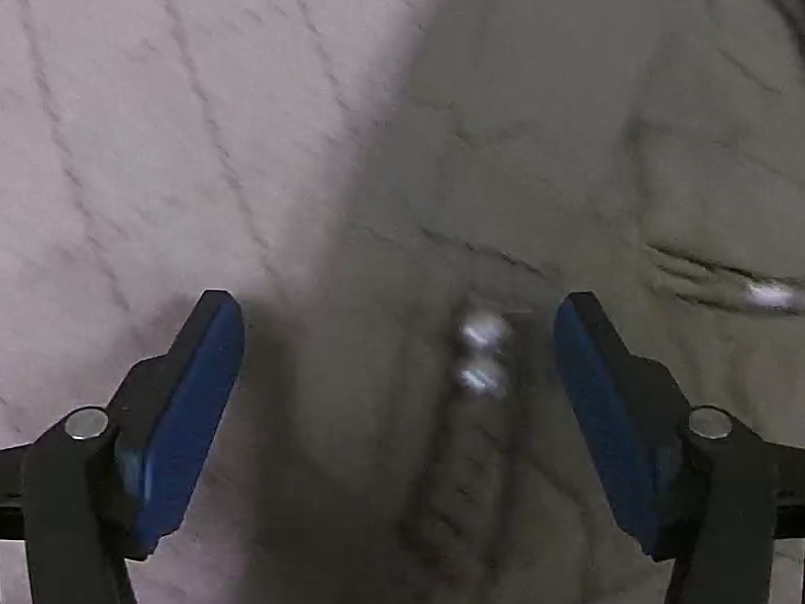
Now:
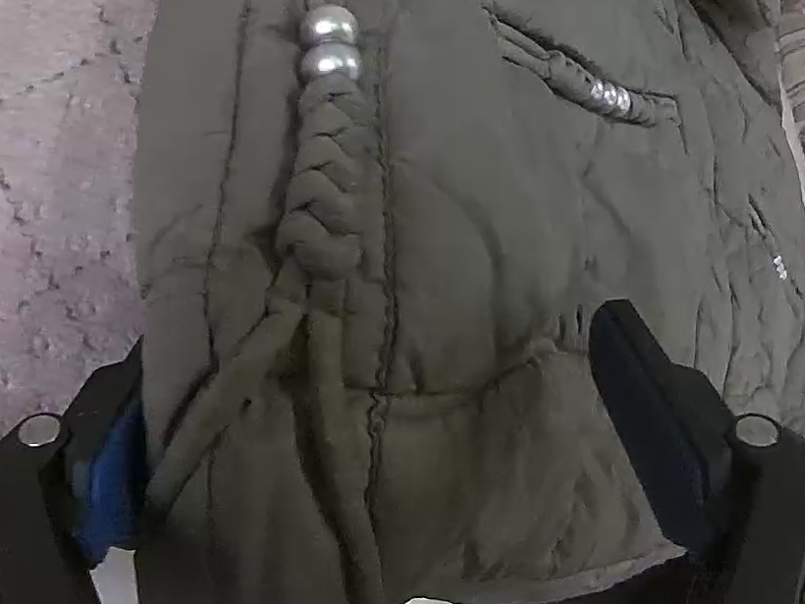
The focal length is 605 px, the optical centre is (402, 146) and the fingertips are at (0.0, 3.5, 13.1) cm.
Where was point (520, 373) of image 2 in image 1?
[600, 601]
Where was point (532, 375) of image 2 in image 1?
[610, 602]
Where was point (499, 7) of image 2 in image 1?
[664, 240]
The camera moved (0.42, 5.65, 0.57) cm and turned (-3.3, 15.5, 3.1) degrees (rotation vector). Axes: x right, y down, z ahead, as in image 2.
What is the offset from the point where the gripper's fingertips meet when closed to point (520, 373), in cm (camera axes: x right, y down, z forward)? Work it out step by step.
In image 1: (600, 601)
Lens distortion: too large to triangulate
Estimated depth ≈ 11.7 cm
Right of the camera ≈ 2.4 cm
Down from the camera ≈ 4.7 cm
Offset = (right, down, depth) - fingertips = (2.4, 4.7, 11.7) - (0.0, 3.5, 13.1) = (2.4, 1.2, -1.4) cm
Would the fingertips close on that exact spot? maybe
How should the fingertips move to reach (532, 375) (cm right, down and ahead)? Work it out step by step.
In image 1: (610, 602)
Lens distortion: too large to triangulate
Estimated depth ≈ 11.7 cm
Right of the camera ≈ 2.7 cm
Down from the camera ≈ 4.8 cm
Offset = (right, down, depth) - fingertips = (2.7, 4.8, 11.7) - (0.0, 3.5, 13.1) = (2.7, 1.3, -1.4) cm
Would the fingertips close on that exact spot? maybe
